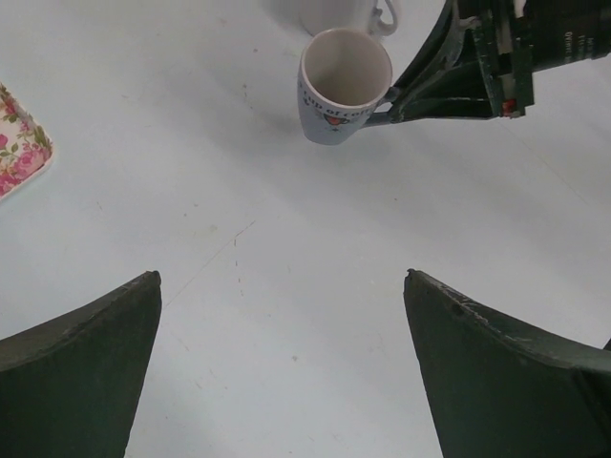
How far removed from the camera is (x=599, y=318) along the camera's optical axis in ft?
1.333

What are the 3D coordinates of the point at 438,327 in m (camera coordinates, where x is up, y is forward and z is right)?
(-0.028, 0.118, 0.038)

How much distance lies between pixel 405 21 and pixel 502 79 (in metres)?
0.266

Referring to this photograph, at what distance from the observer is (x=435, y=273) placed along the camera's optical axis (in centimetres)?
39.5

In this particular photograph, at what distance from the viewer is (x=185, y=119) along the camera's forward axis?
40.2 cm

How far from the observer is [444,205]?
0.417 meters

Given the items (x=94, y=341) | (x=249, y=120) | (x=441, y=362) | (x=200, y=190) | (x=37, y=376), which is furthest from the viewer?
(x=249, y=120)

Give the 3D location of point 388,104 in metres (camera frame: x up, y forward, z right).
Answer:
(0.112, 0.371, 0.073)

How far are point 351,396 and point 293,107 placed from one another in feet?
0.928

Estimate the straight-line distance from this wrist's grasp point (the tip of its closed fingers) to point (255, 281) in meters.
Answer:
0.222

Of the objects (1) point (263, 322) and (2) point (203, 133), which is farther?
(2) point (203, 133)

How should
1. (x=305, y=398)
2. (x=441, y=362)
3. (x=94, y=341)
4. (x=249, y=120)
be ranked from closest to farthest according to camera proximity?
(x=94, y=341)
(x=441, y=362)
(x=305, y=398)
(x=249, y=120)

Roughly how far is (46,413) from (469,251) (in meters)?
0.391

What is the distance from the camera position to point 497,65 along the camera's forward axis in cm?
25.4

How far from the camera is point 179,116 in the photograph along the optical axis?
402mm

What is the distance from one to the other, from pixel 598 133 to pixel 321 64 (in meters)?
0.350

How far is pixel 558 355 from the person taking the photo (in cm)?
7.5

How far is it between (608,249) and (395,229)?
226mm

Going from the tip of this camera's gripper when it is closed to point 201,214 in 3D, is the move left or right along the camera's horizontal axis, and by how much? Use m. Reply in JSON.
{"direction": "left", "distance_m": 0.088}

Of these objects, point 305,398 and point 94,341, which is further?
point 305,398

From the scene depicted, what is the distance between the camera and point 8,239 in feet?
1.124

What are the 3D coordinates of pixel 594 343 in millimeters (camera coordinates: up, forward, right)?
(-109, 398, 273)

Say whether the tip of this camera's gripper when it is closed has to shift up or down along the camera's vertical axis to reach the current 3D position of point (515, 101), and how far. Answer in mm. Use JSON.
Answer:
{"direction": "up", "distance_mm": 103}

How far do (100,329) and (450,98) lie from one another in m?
0.285

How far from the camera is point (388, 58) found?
0.311m

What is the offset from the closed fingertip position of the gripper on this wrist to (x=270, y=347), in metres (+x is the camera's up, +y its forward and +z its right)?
(-0.083, 0.202, -0.022)

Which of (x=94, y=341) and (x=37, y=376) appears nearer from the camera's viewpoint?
(x=37, y=376)
